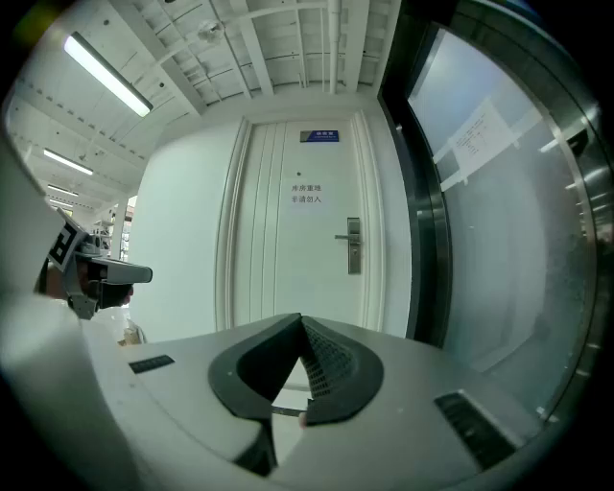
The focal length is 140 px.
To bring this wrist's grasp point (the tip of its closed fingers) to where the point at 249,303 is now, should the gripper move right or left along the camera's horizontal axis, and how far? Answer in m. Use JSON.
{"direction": "left", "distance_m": 0.344}

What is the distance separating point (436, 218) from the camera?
0.69 metres

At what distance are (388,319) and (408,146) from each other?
1.20 metres

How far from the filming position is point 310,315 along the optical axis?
2.622ft

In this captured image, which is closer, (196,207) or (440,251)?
(440,251)

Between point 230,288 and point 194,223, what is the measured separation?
544mm

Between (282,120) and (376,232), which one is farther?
(282,120)

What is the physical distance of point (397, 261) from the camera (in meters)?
0.78

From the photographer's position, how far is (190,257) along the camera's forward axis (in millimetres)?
860

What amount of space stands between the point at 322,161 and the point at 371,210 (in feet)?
1.59

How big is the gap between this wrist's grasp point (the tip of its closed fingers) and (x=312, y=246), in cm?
75.4

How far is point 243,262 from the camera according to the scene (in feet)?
2.86

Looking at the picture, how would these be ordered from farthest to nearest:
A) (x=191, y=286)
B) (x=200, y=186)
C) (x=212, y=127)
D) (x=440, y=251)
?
(x=212, y=127)
(x=200, y=186)
(x=191, y=286)
(x=440, y=251)

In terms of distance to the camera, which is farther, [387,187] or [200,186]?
[200,186]

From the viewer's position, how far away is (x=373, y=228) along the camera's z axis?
0.80 metres

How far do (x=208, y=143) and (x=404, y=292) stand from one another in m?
1.92

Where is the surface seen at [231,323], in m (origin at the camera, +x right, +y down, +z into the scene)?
(-0.479, 0.519, 0.801)

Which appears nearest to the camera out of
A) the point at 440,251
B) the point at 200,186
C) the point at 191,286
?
the point at 440,251

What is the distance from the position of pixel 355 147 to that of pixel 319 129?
0.33 metres

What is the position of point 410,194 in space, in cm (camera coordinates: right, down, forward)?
(68.1, -32.1, 80.2)

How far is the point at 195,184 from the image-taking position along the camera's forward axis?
0.94m

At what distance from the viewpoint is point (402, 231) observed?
80.0cm

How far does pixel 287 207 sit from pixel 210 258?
605 millimetres

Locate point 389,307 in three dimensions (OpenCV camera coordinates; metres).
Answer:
(0.492, 0.377, 0.740)

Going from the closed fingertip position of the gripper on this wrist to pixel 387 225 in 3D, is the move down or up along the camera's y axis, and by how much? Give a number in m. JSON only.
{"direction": "up", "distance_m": 0.159}

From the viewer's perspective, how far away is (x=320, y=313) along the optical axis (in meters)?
0.80

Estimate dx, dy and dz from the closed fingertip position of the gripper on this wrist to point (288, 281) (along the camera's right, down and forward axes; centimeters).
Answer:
(-9.9, 17.4, 73.2)
